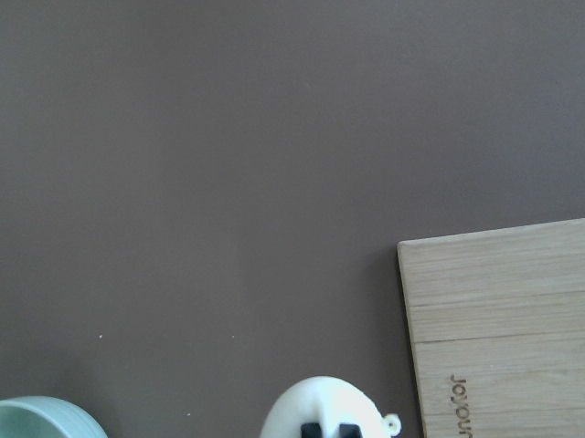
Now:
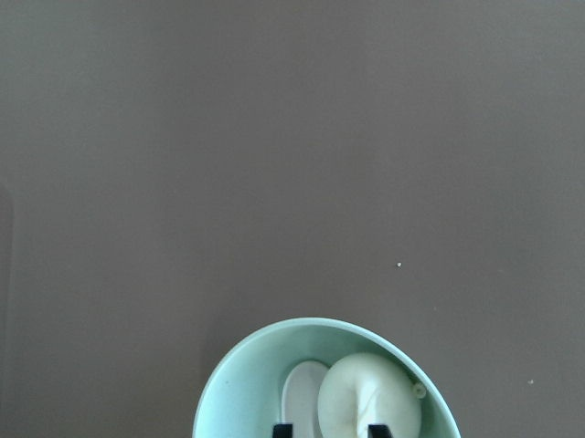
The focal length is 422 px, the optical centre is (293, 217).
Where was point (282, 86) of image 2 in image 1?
[11, 198]
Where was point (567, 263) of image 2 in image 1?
[205, 323]
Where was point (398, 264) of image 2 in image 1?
[100, 336]
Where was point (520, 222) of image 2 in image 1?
[175, 296]
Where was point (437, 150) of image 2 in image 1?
[119, 244]
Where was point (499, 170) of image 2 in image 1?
[159, 257]
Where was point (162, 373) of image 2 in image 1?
out of view
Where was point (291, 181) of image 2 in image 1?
[24, 275]
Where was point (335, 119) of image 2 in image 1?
[50, 224]
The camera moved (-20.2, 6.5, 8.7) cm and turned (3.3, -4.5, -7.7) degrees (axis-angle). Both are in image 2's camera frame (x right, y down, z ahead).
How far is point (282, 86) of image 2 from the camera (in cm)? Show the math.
Same point in image 1: (11, 198)
Lens distortion: small
Without the rotation = (11, 198) rotated by (-3.3, 4.5, 7.7) degrees = (61, 189)
Parallax in x = 61 - 282 = -221 px
Pixels from centre = 61 - 293 = -232 px
Depth = (focal length * move right - pixels from centre * move ahead) / parallax = (422 * (-20.2) - (-232) * 8.7) / (-221) = (-8524.4 - (-2018.4)) / (-221) = -6506 / (-221) = 29.4 cm
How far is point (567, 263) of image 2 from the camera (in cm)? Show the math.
Same point in image 1: (205, 323)
Lens distortion: small
Without the rotation = (205, 323) rotated by (-3.3, 4.5, 7.7) degrees = (223, 337)
Parallax in x = 223 - 567 = -344 px
Pixels from centre = 223 - 293 = -70 px
Depth = (focal length * move right - pixels from centre * move ahead) / parallax = (422 * (-20.2) - (-70) * 8.7) / (-344) = (-8524.4 - (-609)) / (-344) = -7915.4 / (-344) = 23.0 cm
